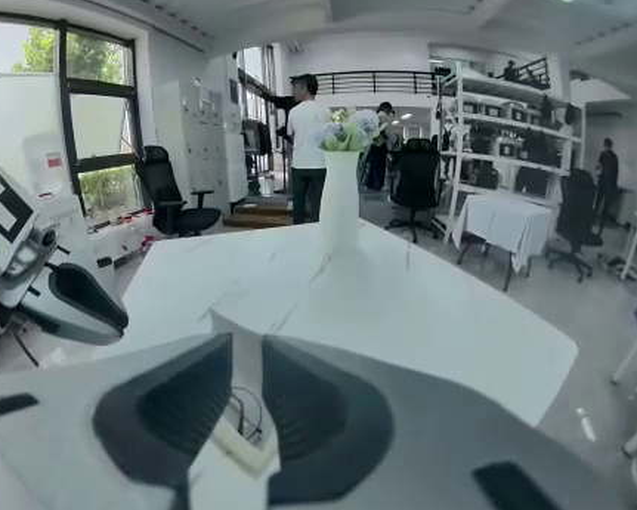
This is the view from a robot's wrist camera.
Next: the point at (139, 82) or the point at (192, 382), which is closer to the camera?
=> The point at (192, 382)
I'm trying to tell which is farther from the camera, the ruler at (264, 239) or the point at (84, 185).
=> I can't answer that: there isn't a ruler in the photo.
Give me the range from the camera to the point at (101, 89). Answer in metres.
=> Approx. 1.190 m
